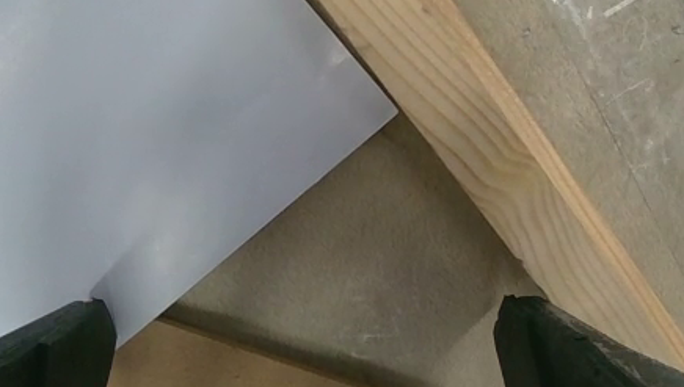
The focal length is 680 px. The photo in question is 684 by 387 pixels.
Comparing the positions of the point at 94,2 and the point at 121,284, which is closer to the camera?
the point at 94,2

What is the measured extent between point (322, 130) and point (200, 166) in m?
0.027

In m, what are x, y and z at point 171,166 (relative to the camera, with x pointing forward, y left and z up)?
(0.143, 0.036, 0.006)

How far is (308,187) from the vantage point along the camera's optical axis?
146 millimetres

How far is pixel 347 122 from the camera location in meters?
0.140

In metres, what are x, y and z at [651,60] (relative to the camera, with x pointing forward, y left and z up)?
(0.141, -0.065, 0.028)

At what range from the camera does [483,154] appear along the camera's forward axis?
0.416 ft

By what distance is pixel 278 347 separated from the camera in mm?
161

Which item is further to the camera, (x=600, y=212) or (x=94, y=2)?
(x=600, y=212)

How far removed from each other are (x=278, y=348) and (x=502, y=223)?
0.064m

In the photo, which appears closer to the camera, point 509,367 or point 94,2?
point 94,2

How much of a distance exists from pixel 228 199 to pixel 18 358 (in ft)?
0.176

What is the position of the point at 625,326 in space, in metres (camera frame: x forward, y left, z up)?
(0.141, -0.060, -0.028)

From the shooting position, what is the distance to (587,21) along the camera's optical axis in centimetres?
13.8

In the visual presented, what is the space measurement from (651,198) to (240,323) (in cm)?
9.9

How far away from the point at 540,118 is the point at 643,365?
0.061 meters

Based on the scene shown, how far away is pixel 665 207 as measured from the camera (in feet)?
0.501

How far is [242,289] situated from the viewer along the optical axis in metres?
0.156

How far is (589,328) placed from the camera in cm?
12.1

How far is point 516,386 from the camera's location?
5.86 inches

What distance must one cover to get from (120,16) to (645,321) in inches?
4.91
